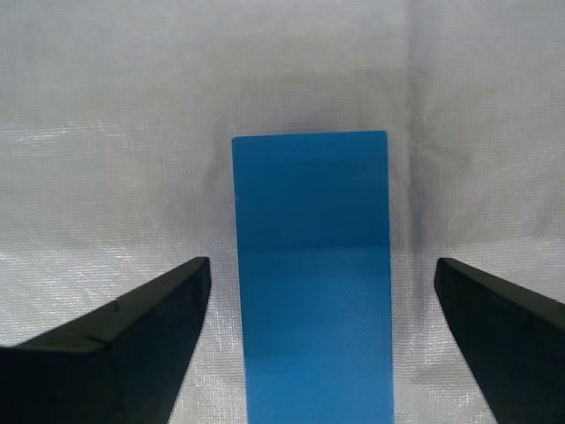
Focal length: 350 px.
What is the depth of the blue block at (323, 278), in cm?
8.8
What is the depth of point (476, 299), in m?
0.09
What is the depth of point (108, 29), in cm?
11.9
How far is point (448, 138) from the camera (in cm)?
11.9
